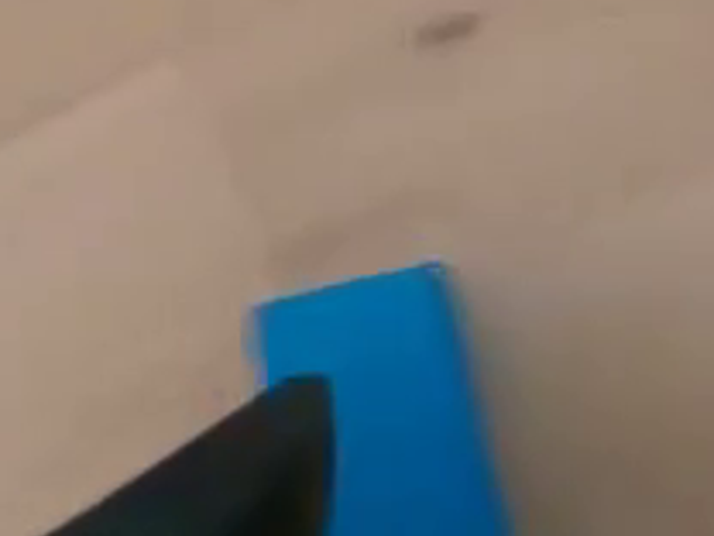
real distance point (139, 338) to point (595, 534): 0.066 m.
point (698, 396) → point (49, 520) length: 0.088 m.
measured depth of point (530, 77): 0.148 m.
